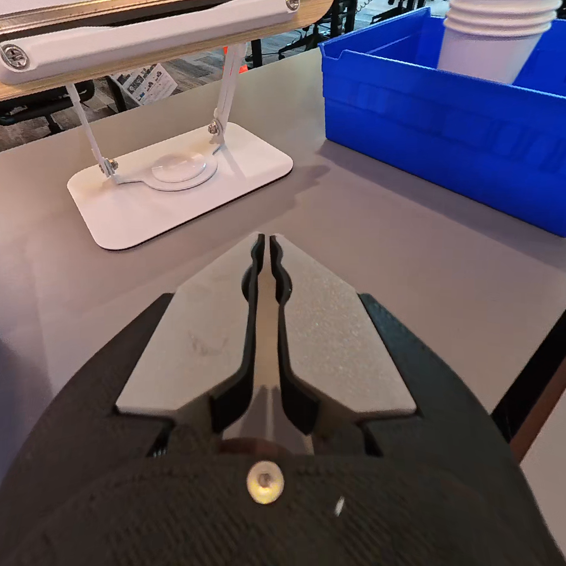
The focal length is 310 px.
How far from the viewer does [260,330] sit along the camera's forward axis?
22.3 cm

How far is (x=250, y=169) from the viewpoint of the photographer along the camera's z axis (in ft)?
1.131

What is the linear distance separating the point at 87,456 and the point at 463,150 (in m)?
0.331

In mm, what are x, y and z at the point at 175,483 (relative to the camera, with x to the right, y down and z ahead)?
(-17, 31, 51)

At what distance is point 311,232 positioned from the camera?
0.928 ft

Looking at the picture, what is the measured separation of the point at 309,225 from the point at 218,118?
0.616ft

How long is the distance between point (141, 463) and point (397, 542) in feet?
0.133

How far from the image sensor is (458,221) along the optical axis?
0.287m

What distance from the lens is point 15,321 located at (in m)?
0.230

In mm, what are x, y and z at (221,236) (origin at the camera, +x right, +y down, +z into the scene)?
(-57, -45, 283)

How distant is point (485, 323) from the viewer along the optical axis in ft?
0.731

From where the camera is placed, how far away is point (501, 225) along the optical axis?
0.927 feet

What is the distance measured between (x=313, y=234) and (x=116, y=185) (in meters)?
0.228

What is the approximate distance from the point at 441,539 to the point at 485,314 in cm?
21.6

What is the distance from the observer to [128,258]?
0.269 meters

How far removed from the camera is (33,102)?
1.359 meters

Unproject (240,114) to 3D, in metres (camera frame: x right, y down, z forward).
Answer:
(-0.064, -0.252, 0.442)
